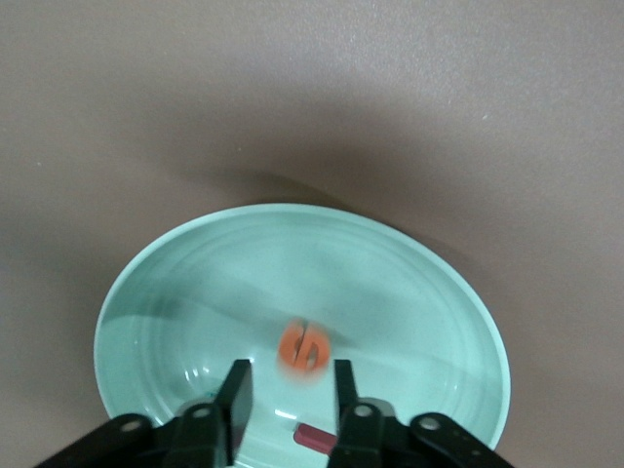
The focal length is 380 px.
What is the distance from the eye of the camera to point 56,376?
220 millimetres

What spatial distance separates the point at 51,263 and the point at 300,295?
12.9 centimetres

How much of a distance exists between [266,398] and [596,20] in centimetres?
21.9

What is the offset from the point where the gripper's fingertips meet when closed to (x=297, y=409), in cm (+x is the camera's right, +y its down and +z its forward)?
(0.1, 3.2, 4.2)

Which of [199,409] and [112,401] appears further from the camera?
[112,401]

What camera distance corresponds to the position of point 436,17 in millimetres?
136

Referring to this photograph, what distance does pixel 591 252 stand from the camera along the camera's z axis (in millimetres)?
164

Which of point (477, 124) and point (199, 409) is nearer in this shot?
point (199, 409)

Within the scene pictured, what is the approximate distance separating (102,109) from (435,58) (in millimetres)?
137

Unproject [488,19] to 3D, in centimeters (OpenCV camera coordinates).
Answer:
(6.3, -7.9, 13.5)

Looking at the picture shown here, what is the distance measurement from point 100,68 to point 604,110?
19.9 cm

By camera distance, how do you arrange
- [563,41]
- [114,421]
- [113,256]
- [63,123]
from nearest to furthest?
[114,421]
[563,41]
[63,123]
[113,256]

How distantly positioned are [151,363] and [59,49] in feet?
0.485

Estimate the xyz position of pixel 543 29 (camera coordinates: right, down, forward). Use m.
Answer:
(0.082, -0.075, 0.135)

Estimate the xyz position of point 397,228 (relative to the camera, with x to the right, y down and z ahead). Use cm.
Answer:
(3.6, -0.4, 16.8)

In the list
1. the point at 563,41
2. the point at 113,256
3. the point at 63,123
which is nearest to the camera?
the point at 563,41

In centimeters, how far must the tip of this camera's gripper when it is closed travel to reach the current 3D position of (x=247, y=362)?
2.2

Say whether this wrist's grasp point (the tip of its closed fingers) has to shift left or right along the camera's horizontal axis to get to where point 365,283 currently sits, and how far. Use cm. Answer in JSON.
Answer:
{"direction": "right", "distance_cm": 3.3}

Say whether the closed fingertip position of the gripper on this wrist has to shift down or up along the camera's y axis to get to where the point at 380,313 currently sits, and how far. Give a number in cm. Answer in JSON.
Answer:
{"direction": "up", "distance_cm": 2.7}

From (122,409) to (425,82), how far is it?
21.0 cm

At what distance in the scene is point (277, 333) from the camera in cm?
18.9

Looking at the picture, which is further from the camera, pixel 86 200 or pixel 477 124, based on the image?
pixel 86 200

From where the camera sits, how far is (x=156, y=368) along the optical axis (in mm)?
196

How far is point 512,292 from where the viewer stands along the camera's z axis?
174 mm

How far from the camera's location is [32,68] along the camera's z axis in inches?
6.12

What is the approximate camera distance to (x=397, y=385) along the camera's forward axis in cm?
19.4

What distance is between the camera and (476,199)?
0.523 feet
